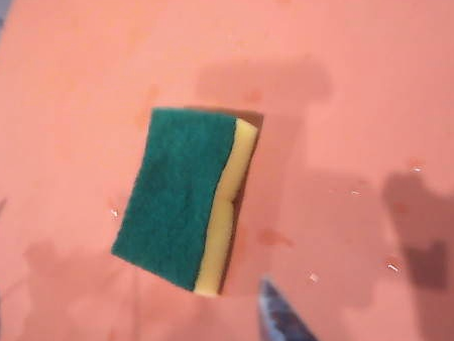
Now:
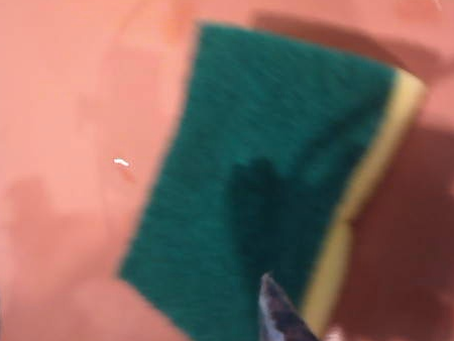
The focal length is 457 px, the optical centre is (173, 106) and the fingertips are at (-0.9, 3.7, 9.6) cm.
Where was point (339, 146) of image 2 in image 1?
[217, 157]
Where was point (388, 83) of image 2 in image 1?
[234, 124]
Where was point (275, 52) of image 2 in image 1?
[187, 118]
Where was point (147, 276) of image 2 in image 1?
[128, 247]
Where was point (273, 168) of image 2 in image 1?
[190, 174]
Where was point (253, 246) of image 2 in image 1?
[182, 214]
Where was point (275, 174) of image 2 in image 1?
[191, 176]
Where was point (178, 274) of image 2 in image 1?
[144, 240]
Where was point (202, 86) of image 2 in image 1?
[155, 139]
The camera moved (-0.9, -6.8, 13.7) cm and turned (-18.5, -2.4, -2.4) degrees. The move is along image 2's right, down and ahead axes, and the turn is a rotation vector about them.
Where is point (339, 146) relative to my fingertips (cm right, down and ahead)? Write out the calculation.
Same point in image 1: (217, 157)
Lens distortion: small
With the camera's turn undone = (217, 157) rotated by (18.5, 2.4, 2.4) degrees = (238, 10)
Disparity in y = 10 - 146 = -136 px
Pixels from centre = 10 - 106 = -96 px
Depth = (focal length * move down - pixels from centre * move ahead) / disparity = (457 * (-6.8) - (-96) * 13.7) / (-136) = (-3107.6 - (-1315.2)) / (-136) = -1792.4 / (-136) = 13.2 cm
Right of the camera = (x - centre x) * depth / focal length = (339 - 173) * 13.2 / 457 = 4.8 cm
Down from the camera = (y - centre y) * depth / focal length = (146 - 106) * 13.2 / 457 = 1.2 cm
Offset = (right, down, depth) - fingertips = (4.8, 1.2, 13.2) - (-0.9, 3.7, 9.6) = (5.7, -2.5, 3.6) cm
Between the fingers? no
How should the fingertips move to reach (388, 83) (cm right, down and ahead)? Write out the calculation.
Same point in image 1: (234, 124)
Lens distortion: small
With the camera's turn undone = (234, 124) rotated by (18.5, 2.4, 2.4) degrees = (259, -24)
Disparity in x = 259 - 388 = -129 px
Pixels from centre = 259 - 173 = 86 px
Depth = (focal length * move right - pixels from centre * move ahead) / disparity = (457 * (-0.9) - 86 * 13.7) / (-129) = (-411.3 - 1178.2) / (-129) = -1589.5 / (-129) = 12.3 cm
Right of the camera = (x - centre x) * depth / focal length = (388 - 173) * 12.3 / 457 = 5.8 cm
Down from the camera = (y - centre y) * depth / focal length = (83 - 106) * 12.3 / 457 = -0.6 cm
Offset = (right, down, depth) - fingertips = (5.8, -0.6, 12.3) - (-0.9, 3.7, 9.6) = (6.7, -4.3, 2.7) cm
Between the fingers? no
